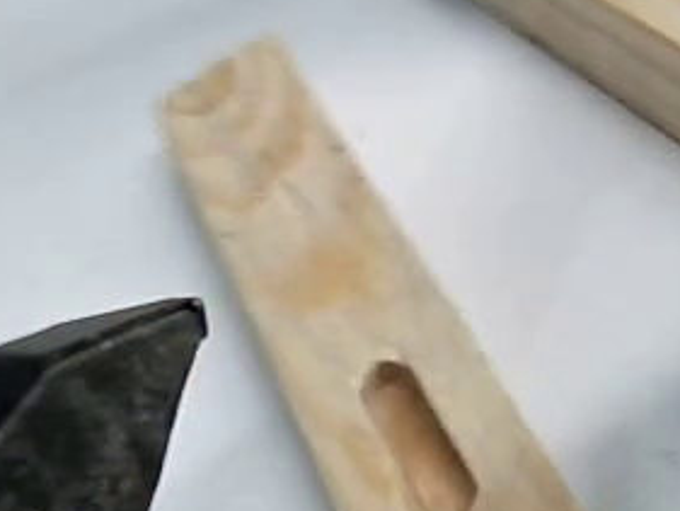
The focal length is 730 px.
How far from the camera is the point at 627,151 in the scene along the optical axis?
0.582 ft

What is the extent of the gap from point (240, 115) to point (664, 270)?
10.8 centimetres

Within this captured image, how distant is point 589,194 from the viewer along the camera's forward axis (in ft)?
0.568

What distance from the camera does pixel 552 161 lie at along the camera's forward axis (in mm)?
181

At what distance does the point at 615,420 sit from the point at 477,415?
34mm

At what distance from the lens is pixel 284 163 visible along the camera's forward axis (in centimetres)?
17.3

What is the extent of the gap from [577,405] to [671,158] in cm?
7.0

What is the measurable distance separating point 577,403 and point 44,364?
109 mm

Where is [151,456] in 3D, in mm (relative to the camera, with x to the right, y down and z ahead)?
(-22, 24, 90)

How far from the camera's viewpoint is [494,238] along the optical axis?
172 mm

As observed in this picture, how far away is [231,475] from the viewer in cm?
15.7

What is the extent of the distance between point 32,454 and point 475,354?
8.7 cm

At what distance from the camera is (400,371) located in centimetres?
14.0

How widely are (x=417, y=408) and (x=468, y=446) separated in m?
0.013

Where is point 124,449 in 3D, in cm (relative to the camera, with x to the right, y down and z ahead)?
(-2.2, 2.1, 8.3)

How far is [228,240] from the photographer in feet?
0.543

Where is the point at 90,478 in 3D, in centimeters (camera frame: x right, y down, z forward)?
(-2.4, 2.2, 7.7)

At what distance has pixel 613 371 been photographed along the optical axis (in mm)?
149
